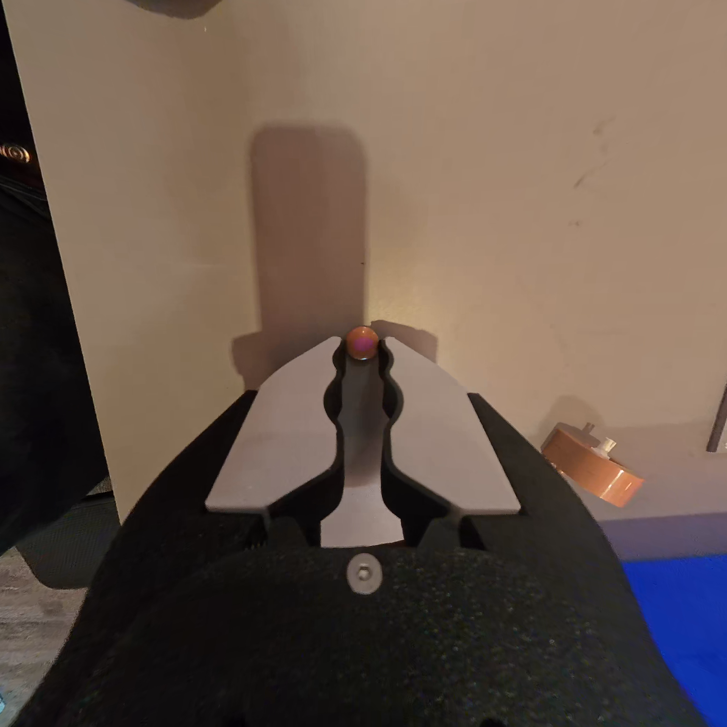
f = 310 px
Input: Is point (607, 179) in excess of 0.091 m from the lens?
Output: yes
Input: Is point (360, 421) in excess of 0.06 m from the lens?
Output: yes
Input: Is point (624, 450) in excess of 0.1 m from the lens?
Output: yes
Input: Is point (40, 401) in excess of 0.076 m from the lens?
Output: yes
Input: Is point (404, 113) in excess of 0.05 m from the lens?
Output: yes
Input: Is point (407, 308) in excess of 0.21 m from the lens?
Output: no
